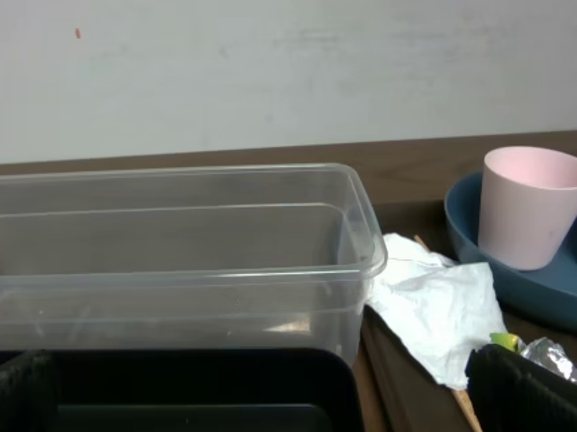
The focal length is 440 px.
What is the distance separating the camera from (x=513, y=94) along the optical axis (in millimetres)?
606

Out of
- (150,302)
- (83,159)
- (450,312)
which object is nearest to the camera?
(150,302)

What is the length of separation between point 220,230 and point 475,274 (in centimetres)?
19.7

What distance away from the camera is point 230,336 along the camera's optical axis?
25.8 centimetres

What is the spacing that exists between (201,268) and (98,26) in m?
0.349

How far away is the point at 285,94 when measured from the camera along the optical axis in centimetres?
57.9

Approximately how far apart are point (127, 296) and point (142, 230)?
5.29 inches

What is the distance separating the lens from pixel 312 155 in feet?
1.930

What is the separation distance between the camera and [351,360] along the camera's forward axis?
28.4 centimetres

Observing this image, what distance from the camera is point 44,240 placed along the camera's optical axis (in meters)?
0.358

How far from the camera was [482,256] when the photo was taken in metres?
0.322

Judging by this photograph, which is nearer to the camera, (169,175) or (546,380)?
(546,380)

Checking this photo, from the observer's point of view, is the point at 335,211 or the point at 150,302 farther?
the point at 335,211

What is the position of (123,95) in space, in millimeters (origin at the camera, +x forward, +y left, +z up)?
(566, 219, 160)

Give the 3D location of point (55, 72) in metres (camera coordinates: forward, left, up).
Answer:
(0.544, 0.302, 0.186)

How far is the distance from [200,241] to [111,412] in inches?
5.87

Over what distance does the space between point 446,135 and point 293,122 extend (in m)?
0.219

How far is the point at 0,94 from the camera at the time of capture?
553mm

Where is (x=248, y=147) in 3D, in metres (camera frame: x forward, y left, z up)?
(0.615, 0.058, 0.097)

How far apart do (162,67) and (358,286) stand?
43.6 cm

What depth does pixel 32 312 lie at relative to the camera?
239mm

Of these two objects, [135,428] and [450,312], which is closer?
[135,428]

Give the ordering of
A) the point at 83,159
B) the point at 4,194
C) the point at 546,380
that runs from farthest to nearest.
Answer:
the point at 83,159 → the point at 4,194 → the point at 546,380
